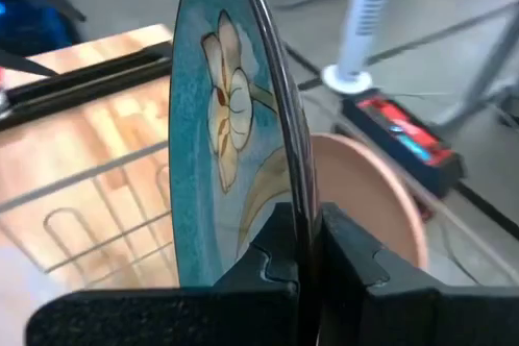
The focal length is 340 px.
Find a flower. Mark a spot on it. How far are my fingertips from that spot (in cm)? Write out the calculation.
Where the fingertips would meet: at (320, 217), depth: about 10.9 cm
Flower: at (229, 109), depth: about 13.7 cm
Forward = object depth - fingertip depth = 13.7 - 10.9 = 2.8 cm
Right of the fingertips: about -3.4 cm
Down from the fingertips: about -3.9 cm
Straight-line distance = sqrt(forward^2 + right^2 + down^2) = sqrt(2.8^2 + (-3.4)^2 + (-3.9)^2) = 5.9 cm
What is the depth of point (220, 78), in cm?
14.1
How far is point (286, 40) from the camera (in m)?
2.389
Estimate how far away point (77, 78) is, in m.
0.613
